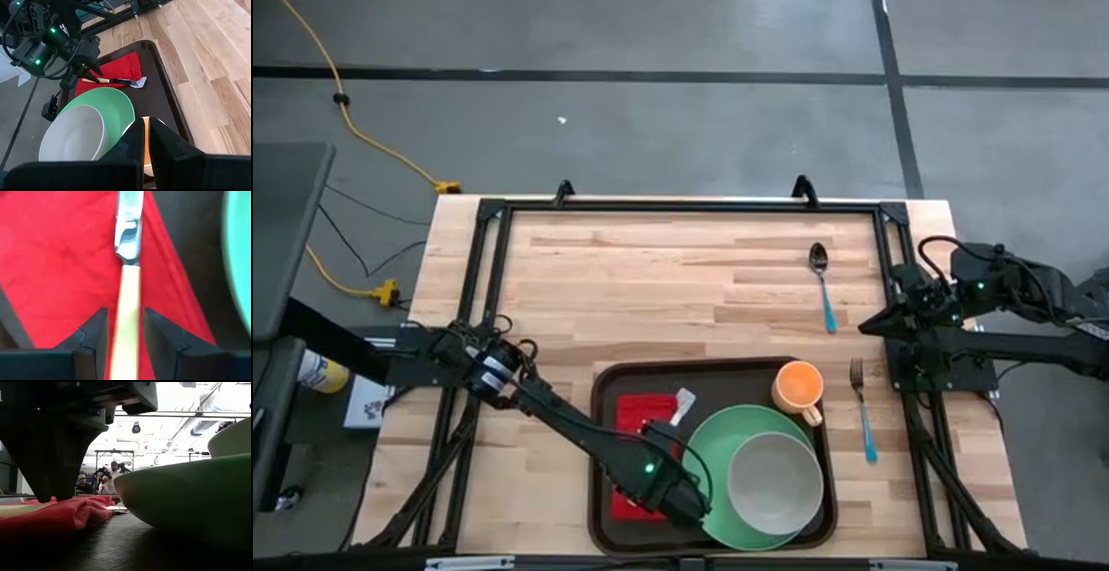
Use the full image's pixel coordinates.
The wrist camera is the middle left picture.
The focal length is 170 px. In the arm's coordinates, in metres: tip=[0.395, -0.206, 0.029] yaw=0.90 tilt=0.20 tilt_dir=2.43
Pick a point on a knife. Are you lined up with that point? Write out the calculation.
Knife: pixel (127, 270)
Spot straight below the gripper: (128, 316)
Error right in the picture ≈ -0.001 m
Error up in the picture ≈ 0.030 m
Picture right, in the arm's axes = (cos(yaw), sin(yaw)) = (cos(0.90), sin(0.90)) = (0.622, 0.783)
Picture up, in the arm's axes = (-sin(yaw), cos(yaw)) = (-0.783, 0.622)
Move = error right * picture right + error up * picture up = -0.001 * (0.622, 0.783) + 0.030 * (-0.783, 0.622) = (-0.024, 0.018) m
New position = tip + move = (0.395, -0.206) + (-0.024, 0.018) = (0.371, -0.188) m
Distance to move = sqrt((-0.024)^2 + 0.018^2) = 0.030 m
Lined up (within 0.02 m)? 0.030 >= 0.02, so no
